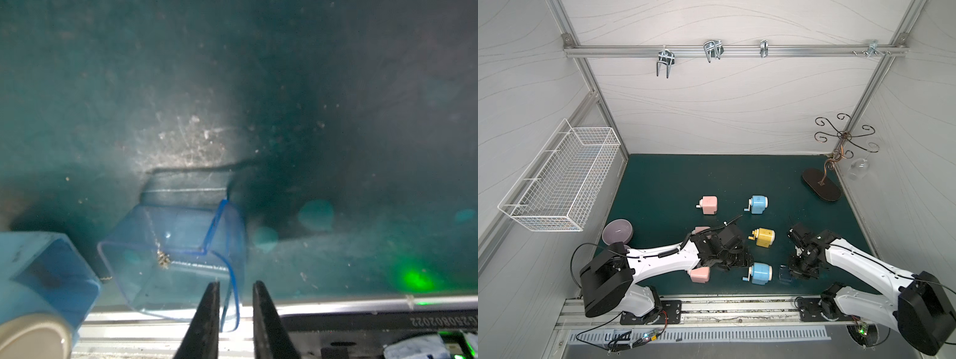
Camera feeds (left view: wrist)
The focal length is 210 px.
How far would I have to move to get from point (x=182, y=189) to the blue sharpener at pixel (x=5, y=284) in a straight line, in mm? 86 mm
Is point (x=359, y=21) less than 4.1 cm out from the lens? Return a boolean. false
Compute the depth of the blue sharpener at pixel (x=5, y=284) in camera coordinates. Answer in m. 0.087 m
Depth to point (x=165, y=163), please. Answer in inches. 3.7 in
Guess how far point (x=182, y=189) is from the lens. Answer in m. 0.100 m
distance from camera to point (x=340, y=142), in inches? 3.2 in
